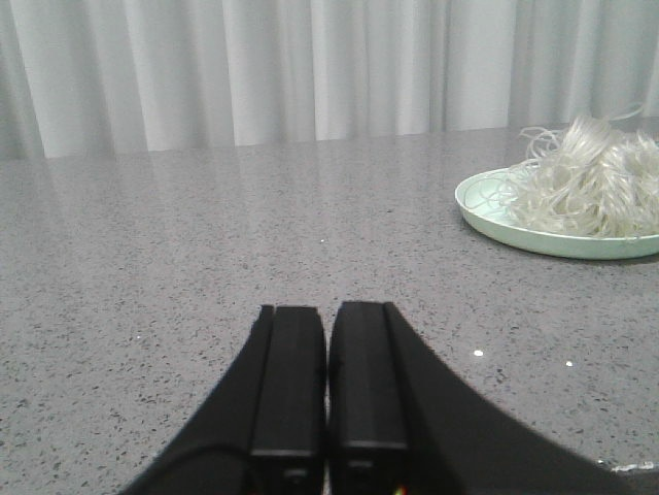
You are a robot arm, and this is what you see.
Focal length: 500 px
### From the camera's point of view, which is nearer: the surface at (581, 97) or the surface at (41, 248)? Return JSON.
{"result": "surface at (41, 248)"}

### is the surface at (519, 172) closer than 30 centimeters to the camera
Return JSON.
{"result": false}

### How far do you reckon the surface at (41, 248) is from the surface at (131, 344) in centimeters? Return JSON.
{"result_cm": 20.6}

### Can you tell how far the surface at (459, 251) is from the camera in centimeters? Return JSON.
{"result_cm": 38.2}

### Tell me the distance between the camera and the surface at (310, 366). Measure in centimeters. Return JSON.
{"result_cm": 9.1}

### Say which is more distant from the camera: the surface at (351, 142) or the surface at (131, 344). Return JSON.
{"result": "surface at (351, 142)"}

